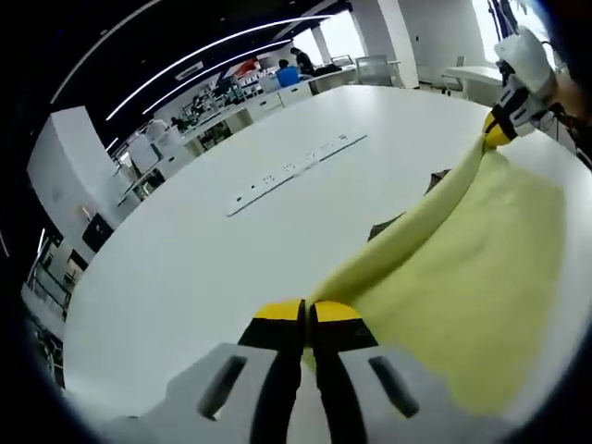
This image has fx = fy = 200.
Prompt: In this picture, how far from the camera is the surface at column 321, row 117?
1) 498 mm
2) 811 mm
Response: 1

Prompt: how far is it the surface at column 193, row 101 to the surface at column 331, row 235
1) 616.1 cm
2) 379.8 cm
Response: 1

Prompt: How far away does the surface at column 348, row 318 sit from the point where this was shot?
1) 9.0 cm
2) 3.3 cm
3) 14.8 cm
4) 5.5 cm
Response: 1

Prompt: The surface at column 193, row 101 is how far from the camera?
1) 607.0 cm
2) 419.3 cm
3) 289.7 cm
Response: 2

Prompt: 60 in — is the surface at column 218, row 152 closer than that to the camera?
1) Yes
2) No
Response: 1

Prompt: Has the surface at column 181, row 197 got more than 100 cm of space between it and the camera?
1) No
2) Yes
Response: 1

